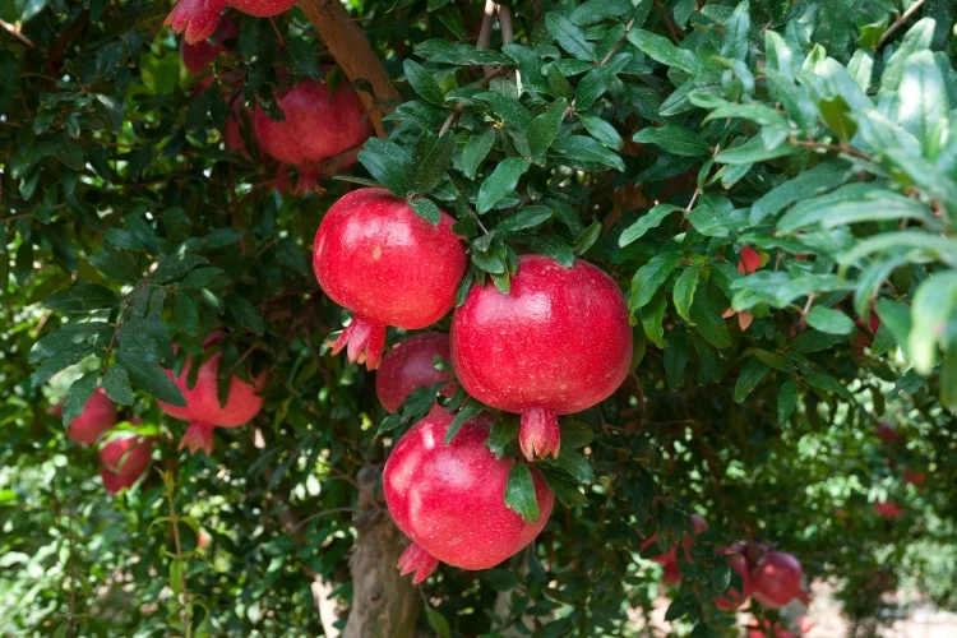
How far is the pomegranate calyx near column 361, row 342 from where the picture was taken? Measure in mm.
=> 841 mm
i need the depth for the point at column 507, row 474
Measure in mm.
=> 850 mm
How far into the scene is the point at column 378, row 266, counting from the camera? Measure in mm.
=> 784 mm
